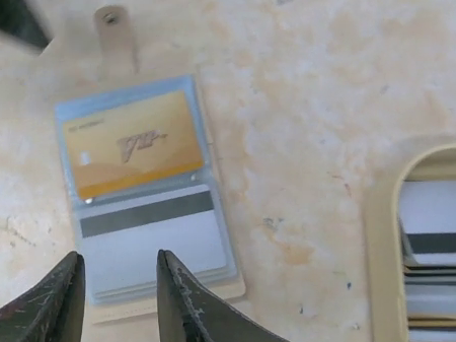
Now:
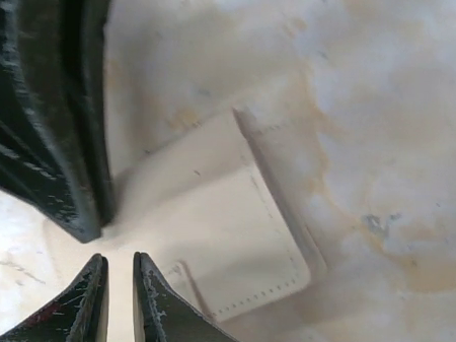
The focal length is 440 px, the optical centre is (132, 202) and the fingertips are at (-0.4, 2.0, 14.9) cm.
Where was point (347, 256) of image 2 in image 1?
[253, 241]
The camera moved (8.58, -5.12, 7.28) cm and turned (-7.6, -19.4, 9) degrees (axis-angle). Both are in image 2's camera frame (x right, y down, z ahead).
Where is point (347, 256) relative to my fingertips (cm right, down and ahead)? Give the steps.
Same point in image 1: (253, 241)
Lens distortion: small
With the camera's turn undone = (253, 241) rotated by (7.6, 19.4, -9) degrees = (438, 148)
Parallax in y = 148 − 256 = -108 px
Pixels from centre = 148 − 202 = -54 px
Depth = (focal length × move down − pixels from centre × move ahead) ÷ parallax = (440 × (-5.12) − (-54) × 7.28) ÷ (-108) = (-2252.8 − (-393.12)) ÷ (-108) = -1859.68 ÷ (-108) = 17.2 cm
Right of the camera = (x − centre x) × depth ÷ focal length = (347 − 132) × 17.2 ÷ 440 = 8.4 cm
Down from the camera = (y − centre y) × depth ÷ focal length = (256 − 202) × 17.2 ÷ 440 = 2.1 cm
Offset = (right, down, depth) − fingertips = (8.4, 2.1, 17.2) − (-0.4, 2.0, 14.9) = (8.8, 0.1, 2.3) cm
Between the fingers? no
